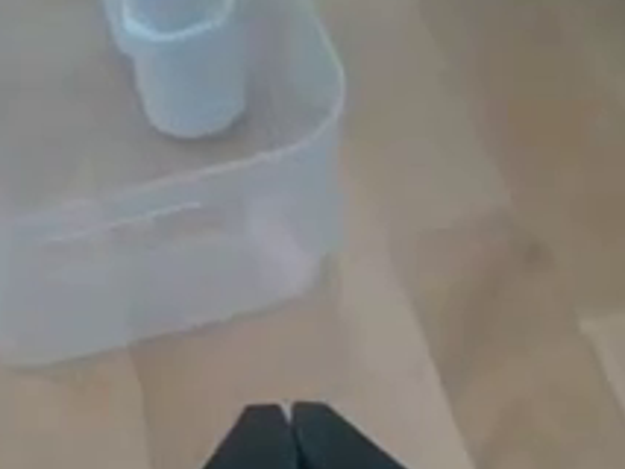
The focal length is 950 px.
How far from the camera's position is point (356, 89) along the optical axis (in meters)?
0.37

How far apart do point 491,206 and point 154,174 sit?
0.12 metres

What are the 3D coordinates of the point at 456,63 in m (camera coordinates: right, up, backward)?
(0.053, 0.066, -0.378)

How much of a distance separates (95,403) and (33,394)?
0.02 metres

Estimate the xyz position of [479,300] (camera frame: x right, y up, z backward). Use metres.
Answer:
(0.052, -0.022, -0.311)

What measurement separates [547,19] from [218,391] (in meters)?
0.20

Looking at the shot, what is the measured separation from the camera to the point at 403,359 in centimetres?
29.9

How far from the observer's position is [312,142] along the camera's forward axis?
0.25m

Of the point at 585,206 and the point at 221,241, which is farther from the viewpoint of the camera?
the point at 585,206

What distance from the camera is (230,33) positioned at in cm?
32.8

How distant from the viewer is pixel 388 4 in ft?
1.32

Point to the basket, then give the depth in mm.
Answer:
(101, 212), 245 mm

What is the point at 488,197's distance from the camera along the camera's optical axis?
1.106ft

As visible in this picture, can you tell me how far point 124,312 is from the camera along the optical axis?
28.8cm

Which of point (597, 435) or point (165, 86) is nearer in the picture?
point (597, 435)

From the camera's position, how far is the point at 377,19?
39.8cm

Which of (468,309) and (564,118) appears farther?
(564,118)

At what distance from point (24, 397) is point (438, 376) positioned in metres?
0.13
